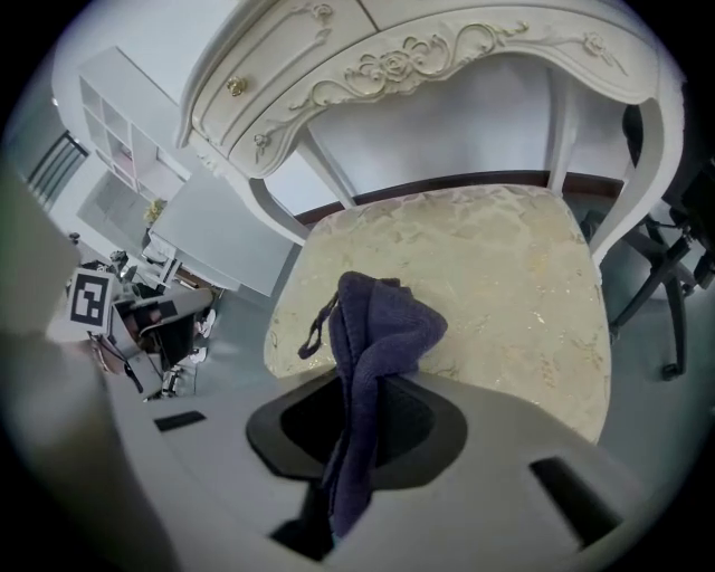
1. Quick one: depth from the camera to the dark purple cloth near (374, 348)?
Around 0.087 m.
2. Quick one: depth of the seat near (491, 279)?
Around 0.104 m.
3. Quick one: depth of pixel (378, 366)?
Around 0.082 m.
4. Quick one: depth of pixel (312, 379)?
Around 0.080 m.
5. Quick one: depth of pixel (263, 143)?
Around 0.228 m.
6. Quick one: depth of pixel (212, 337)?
Around 1.233 m.
